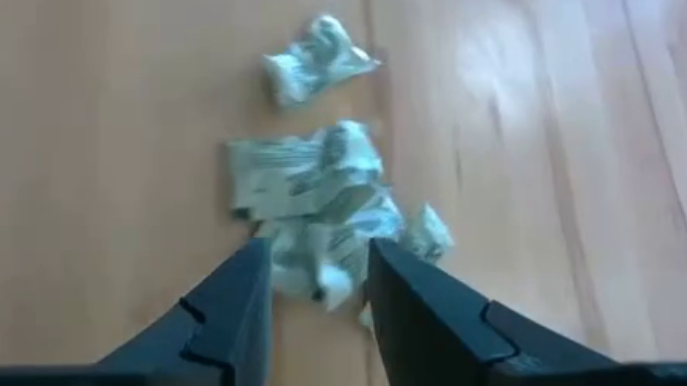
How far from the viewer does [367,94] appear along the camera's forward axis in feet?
0.699

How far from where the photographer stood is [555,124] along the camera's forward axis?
27.7 centimetres

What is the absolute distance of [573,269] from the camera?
0.256 meters

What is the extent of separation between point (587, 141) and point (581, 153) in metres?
0.011

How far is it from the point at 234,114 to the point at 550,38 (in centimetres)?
20.1

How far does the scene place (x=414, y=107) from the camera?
0.226m

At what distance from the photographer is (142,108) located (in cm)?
15.9

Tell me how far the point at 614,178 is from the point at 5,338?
11.49 inches

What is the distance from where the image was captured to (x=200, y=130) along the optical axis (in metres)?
0.169

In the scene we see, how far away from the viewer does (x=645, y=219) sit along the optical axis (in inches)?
11.79

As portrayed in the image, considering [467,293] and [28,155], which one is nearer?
[467,293]

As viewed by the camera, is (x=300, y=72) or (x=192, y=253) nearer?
(x=192, y=253)

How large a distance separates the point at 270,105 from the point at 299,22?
0.133 ft

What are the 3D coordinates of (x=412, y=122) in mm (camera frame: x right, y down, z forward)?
(29, -30, 223)

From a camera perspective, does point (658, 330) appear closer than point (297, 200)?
No

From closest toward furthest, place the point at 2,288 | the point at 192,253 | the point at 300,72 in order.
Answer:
the point at 2,288 → the point at 192,253 → the point at 300,72

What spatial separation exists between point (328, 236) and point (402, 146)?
0.209 feet

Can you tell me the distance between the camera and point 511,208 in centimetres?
24.3

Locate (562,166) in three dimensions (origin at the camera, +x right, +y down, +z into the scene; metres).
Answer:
(0.110, -0.014, 0.271)

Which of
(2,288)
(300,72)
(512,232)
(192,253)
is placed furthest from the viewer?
(512,232)

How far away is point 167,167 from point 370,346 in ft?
0.311

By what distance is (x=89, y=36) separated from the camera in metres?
0.155

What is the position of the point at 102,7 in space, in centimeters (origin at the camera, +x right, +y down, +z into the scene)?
(-8.0, -6.2, 16.0)
